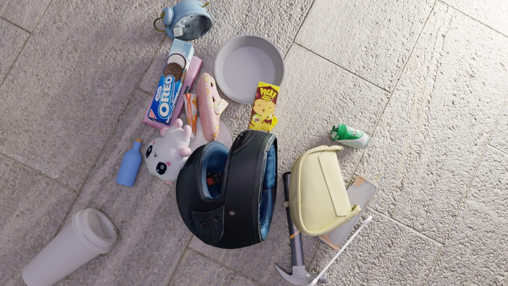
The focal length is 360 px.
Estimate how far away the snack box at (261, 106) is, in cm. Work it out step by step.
Endpoints: (270, 84), (261, 130)
Physical size ~ 13.0 cm
Size in the image = sqrt((270 - 261)**2 + (130 - 84)**2) = 47 px
Distance = focal length * physical size / size in the image = 360 * 13.0 / 47 = 99.6 cm
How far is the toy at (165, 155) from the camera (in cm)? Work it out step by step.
Endpoints: (181, 119), (151, 174)
Physical size ~ 16.5 cm
Size in the image = sqrt((181 - 151)**2 + (174 - 119)**2) = 63 px
Distance = focal length * physical size / size in the image = 360 * 16.5 / 63 = 94.3 cm
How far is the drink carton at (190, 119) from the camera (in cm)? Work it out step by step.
Endpoints: (190, 93), (192, 139)
Physical size ~ 12.5 cm
Size in the image = sqrt((192 - 190)**2 + (139 - 93)**2) = 46 px
Distance = focal length * physical size / size in the image = 360 * 12.5 / 46 = 97.8 cm
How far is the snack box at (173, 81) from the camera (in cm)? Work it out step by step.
Endpoints: (185, 41), (157, 122)
Physical size ~ 23.1 cm
Size in the image = sqrt((185 - 157)**2 + (122 - 41)**2) = 86 px
Distance = focal length * physical size / size in the image = 360 * 23.1 / 86 = 96.7 cm
